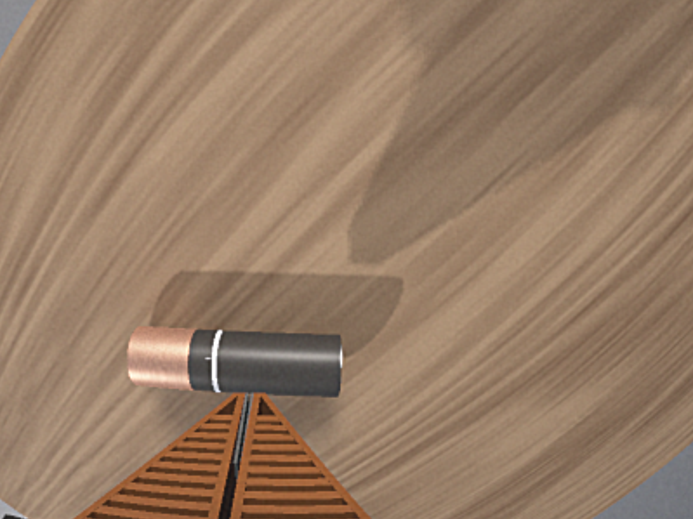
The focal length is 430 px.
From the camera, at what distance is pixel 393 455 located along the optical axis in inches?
6.81

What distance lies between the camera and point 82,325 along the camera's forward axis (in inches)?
5.58

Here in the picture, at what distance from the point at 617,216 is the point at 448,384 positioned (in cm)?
9.0

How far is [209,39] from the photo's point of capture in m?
0.11

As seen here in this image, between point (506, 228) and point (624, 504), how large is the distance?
8.80 inches

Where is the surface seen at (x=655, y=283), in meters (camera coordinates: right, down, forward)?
(0.129, 0.008, 0.149)

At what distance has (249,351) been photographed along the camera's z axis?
13.0 cm

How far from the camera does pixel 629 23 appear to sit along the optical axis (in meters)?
0.11

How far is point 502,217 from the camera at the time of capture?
13.6 cm

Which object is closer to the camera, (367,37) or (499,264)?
(367,37)

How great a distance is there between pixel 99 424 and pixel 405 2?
0.20 meters

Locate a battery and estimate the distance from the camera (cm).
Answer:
(237, 361), 12.8 cm

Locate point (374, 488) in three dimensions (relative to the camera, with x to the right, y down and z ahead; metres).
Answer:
(0.015, 0.105, 0.181)

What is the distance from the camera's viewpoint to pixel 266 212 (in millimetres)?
131

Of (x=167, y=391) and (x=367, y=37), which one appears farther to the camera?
(x=167, y=391)

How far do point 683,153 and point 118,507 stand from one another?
20.7 cm

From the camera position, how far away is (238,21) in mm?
109
